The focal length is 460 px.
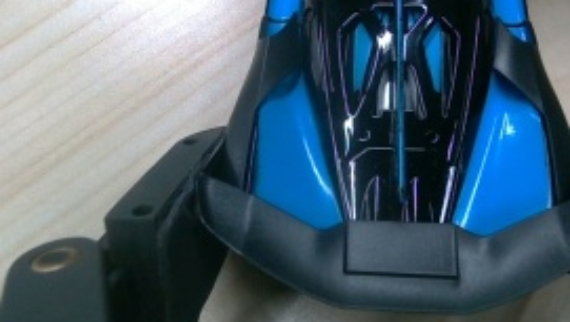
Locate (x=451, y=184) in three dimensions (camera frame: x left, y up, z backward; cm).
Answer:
(-2.6, -0.4, -6.9)

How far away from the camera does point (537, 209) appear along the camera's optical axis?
6.5cm

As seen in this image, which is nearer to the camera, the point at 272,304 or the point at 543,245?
the point at 543,245

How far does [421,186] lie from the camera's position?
0.07m

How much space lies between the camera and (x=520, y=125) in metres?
0.07

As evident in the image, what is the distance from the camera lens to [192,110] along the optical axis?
12.5cm

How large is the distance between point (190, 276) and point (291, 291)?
0.104ft

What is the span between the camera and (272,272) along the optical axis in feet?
0.21

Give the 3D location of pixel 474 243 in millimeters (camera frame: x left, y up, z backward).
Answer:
(-26, -11, -61)

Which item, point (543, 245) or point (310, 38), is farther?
point (310, 38)

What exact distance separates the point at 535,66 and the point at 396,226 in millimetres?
41

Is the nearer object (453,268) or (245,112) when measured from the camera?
(453,268)

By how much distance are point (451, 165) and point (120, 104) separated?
3.68 inches

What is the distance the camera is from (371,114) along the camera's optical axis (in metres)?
0.07

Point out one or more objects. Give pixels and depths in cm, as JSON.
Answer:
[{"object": "glossy blue-and-black plastic toy car", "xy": [392, 72], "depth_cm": 7.5}]

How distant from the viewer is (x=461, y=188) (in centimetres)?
6.9

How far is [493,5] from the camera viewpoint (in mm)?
85

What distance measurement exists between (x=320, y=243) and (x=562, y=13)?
11.3cm
